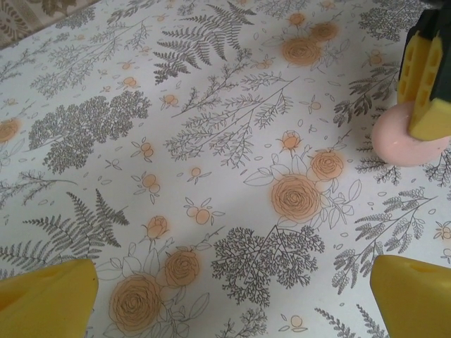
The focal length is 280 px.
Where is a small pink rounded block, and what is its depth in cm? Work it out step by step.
Position in the image: (393, 144)
Opposite edges: (382, 114), (428, 161)
Span in the image = √((428 − 382)² + (161 − 114)²) = 66 px
Actual span ≈ 4.8 cm
Distance = focal length × actual span / span in the image = 280 × 4.8 / 66 = 20.4 cm
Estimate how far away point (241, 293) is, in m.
0.20
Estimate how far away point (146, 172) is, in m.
0.25
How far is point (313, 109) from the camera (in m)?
0.27
